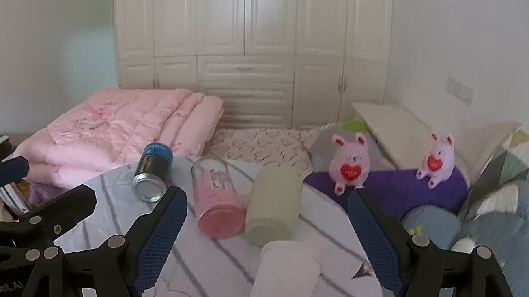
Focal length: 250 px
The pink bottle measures 6.0 centimetres across.
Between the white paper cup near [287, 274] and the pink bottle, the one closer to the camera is the white paper cup.
